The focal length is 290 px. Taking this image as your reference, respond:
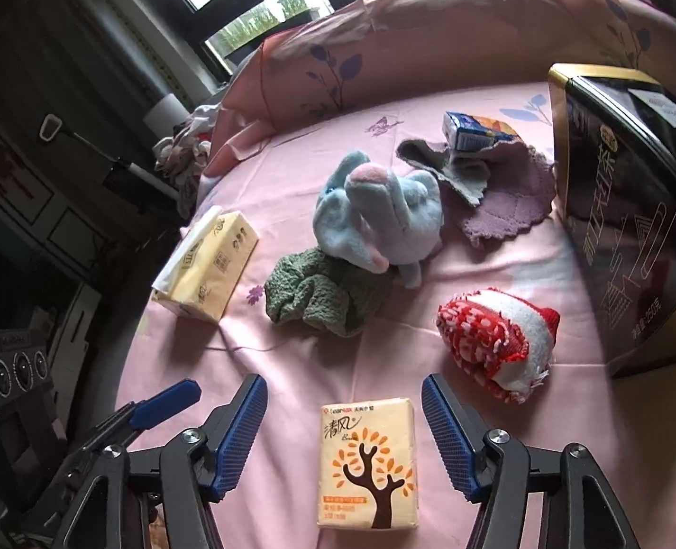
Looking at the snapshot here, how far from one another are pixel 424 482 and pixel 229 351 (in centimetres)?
20.4

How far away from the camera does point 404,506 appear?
104mm

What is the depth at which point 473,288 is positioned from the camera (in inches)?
7.23

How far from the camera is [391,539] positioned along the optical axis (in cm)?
10.9

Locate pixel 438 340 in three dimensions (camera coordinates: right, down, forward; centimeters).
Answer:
(6.4, 4.1, 17.4)

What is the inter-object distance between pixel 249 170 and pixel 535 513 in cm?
56.7

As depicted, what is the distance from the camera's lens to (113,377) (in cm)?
116.7

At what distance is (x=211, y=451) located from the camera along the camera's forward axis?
0.07 metres

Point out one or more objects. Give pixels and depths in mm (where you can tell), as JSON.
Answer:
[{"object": "small blue carton", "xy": [478, 130], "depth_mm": 217}, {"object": "blue plush elephant", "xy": [378, 217], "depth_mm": 167}, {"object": "purple cloth", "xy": [504, 201], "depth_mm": 208}, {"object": "green knitted cloth", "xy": [321, 298], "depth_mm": 199}, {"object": "red-and-white fuzzy sock ball", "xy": [499, 341], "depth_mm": 121}, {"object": "black-and-gold tea tin", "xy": [632, 205]}]

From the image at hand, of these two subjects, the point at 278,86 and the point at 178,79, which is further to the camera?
the point at 178,79

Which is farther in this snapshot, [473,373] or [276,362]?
[276,362]

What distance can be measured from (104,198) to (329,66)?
191.4 centimetres

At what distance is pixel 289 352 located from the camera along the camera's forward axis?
222 millimetres

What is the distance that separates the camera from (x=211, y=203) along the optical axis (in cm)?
47.6

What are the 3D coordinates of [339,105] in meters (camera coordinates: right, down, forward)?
(0.001, -0.338, 0.514)

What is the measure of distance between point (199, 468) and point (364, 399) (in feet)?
0.41

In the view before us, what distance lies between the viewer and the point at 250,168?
0.49m

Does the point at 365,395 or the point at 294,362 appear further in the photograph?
the point at 294,362
